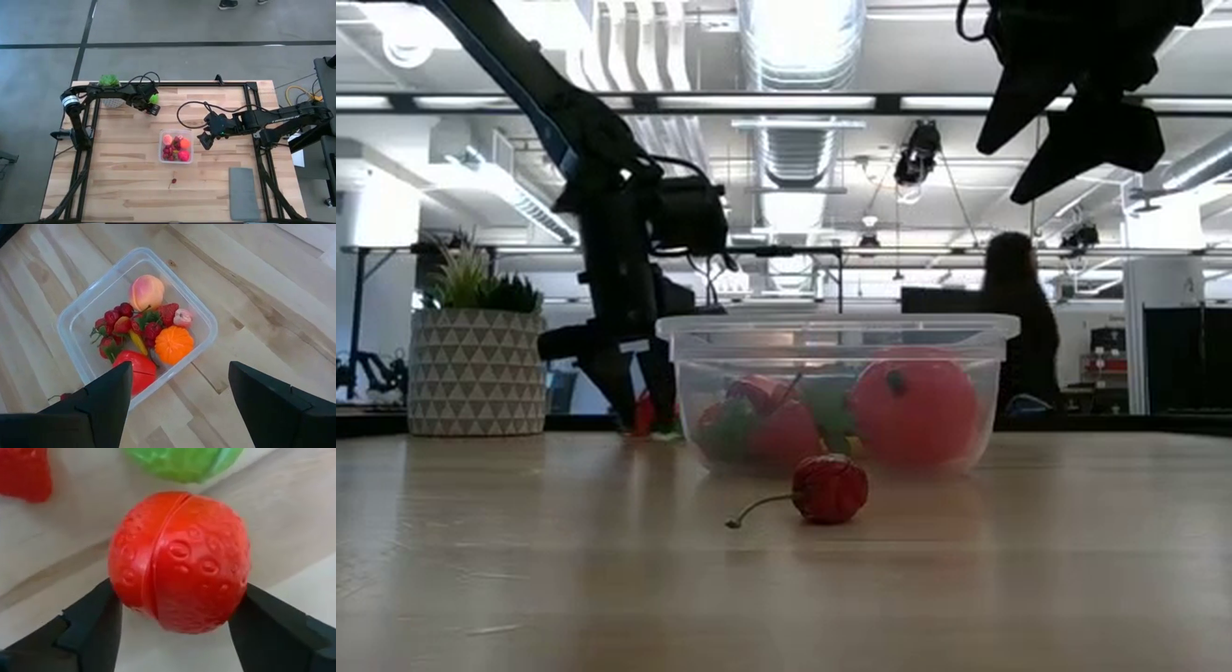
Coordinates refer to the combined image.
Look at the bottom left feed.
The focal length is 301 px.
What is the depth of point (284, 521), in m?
0.124
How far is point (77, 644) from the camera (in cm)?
6.0
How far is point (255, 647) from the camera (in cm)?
8.1
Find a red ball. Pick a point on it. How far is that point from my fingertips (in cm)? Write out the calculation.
Where the fingertips would meet: at (173, 590), depth: about 11.0 cm
Red ball: at (178, 562), depth: about 7.6 cm
Ahead = object depth - fingertip depth = 7.6 - 11.0 = -3.4 cm
Right of the fingertips: about -0.2 cm
Down from the fingertips: about -1.3 cm
Distance = sqrt(ahead^2 + right^2 + down^2) = sqrt((-3.4)^2 + (-0.2)^2 + (-1.3)^2) = 3.6 cm
